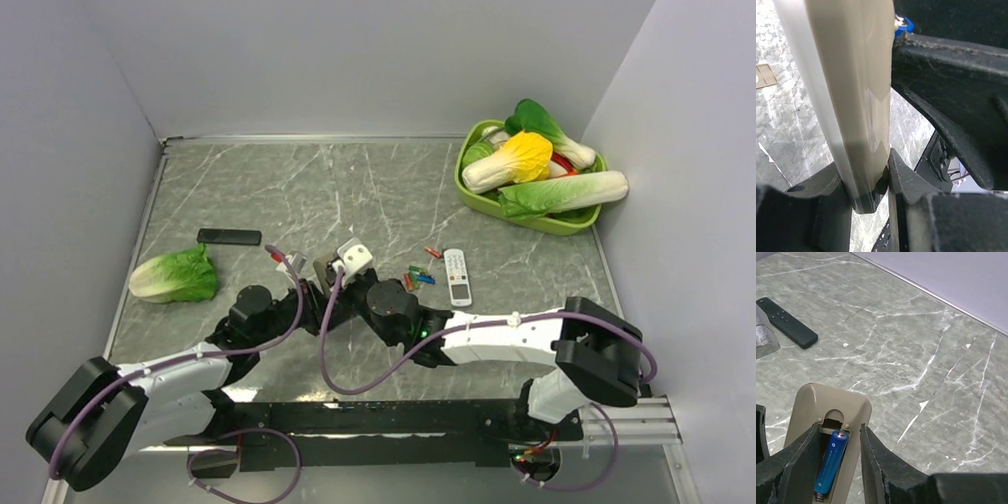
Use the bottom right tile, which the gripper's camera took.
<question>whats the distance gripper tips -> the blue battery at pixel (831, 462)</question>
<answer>~0.019 m</answer>
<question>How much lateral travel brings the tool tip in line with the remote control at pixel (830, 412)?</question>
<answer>Left by 0.005 m</answer>
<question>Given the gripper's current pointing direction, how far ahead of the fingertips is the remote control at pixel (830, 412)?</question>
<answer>~0.009 m</answer>
